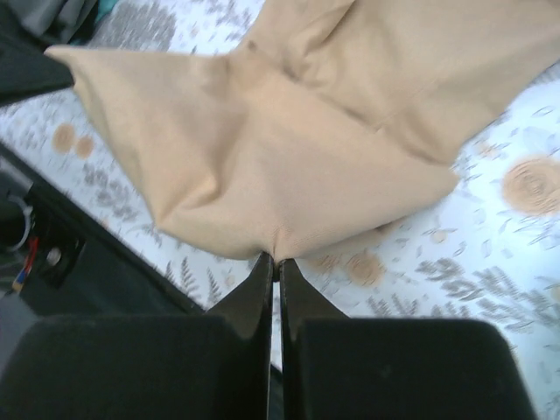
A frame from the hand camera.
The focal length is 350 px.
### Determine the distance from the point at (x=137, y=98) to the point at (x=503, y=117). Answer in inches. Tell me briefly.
Around 10.5 in.

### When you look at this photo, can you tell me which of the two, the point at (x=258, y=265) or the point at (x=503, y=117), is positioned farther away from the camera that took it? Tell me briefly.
The farther one is the point at (x=503, y=117).

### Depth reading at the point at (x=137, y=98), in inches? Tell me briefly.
The camera is 8.3 in from the point at (x=137, y=98).

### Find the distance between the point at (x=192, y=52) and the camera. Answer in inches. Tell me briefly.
Its depth is about 14.8 in.

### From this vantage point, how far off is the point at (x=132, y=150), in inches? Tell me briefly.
The point at (x=132, y=150) sits about 8.0 in away.

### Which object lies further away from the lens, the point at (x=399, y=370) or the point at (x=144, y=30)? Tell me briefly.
The point at (x=144, y=30) is deeper.

